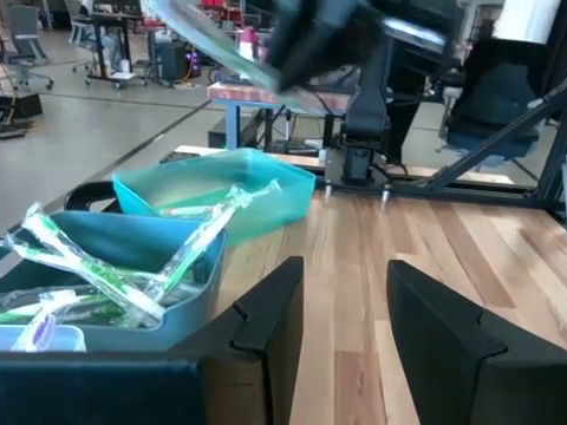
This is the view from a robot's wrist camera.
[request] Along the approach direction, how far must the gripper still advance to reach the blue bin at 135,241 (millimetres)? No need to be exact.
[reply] 297
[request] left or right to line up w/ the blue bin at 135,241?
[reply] left
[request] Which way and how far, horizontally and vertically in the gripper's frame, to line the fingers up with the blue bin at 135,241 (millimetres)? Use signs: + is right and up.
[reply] (-210, -119)
